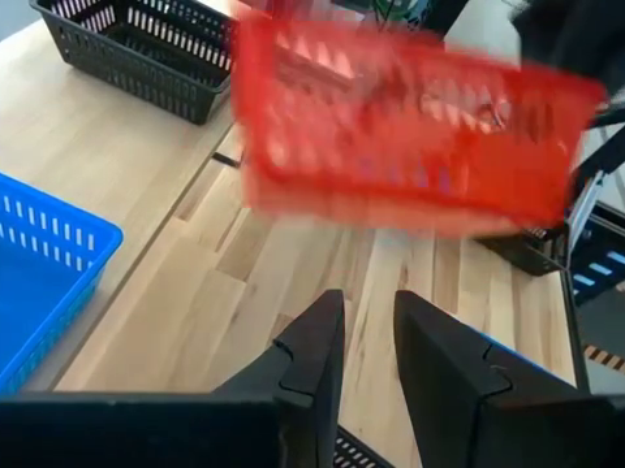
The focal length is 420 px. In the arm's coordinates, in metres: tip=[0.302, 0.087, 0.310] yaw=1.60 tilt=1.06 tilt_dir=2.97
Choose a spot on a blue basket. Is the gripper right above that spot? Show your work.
Blue basket: at (14, 248)
Going straight down, the gripper lands at: (249, 455)
Error right in the image ≈ -0.163 m
Error up in the image ≈ 0.104 m
Image right, in the arm's axes = (cos(yaw), sin(yaw)) = (cos(1.60), sin(1.60)) = (-0.029, 1.000)
Image up, in the arm's axes = (-sin(yaw), cos(yaw)) = (-1.000, -0.029)
Move = error right · image right + error up · image up = -0.163 · (-0.029, 1.000) + 0.104 · (-1.000, -0.029) = (-0.099, -0.166) m
New position = tip + move = (0.302, 0.087) + (-0.099, -0.166) = (0.203, -0.079) m
Length of the move = √((-0.099)² + (-0.166)²) = 0.193 m
Lined up (within 0.02 m)? 0.193 ≥ 0.02, so no
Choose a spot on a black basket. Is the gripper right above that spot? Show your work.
Black basket: at (154, 33)
Going straight down, the gripper lands at: (249, 455)
Error right in the image ≈ -0.147 m
Error up in the image ≈ 0.362 m
Image right, in the arm's axes = (cos(yaw), sin(yaw)) = (cos(1.60), sin(1.60)) = (-0.029, 1.000)
Image up, in the arm's axes = (-sin(yaw), cos(yaw)) = (-1.000, -0.029)
Move = error right · image right + error up · image up = -0.147 · (-0.029, 1.000) + 0.362 · (-1.000, -0.029) = (-0.358, -0.157) m
New position = tip + move = (0.302, 0.087) + (-0.358, -0.157) = (-0.056, -0.070) m
Length of the move = √((-0.358)² + (-0.157)²) = 0.391 m
Lined up (within 0.02 m)? 0.391 ≥ 0.02, so no
